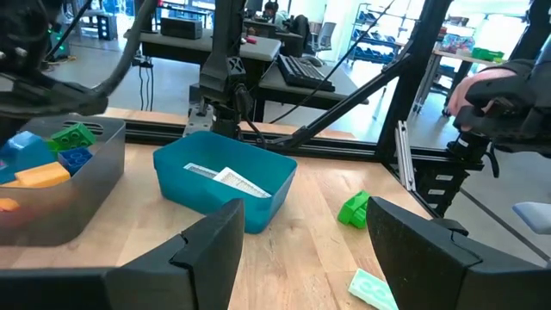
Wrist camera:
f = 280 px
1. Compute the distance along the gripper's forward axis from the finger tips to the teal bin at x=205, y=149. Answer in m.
approx. 0.360 m
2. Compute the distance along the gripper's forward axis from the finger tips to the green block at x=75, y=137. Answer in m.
approx. 0.281 m
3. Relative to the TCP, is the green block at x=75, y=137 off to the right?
no
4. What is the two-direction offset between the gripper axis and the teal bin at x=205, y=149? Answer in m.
left by 0.136 m, then down by 0.095 m
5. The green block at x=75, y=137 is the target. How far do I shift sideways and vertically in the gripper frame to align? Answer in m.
left by 0.298 m, then down by 0.051 m
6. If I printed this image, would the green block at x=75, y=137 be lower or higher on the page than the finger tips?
higher
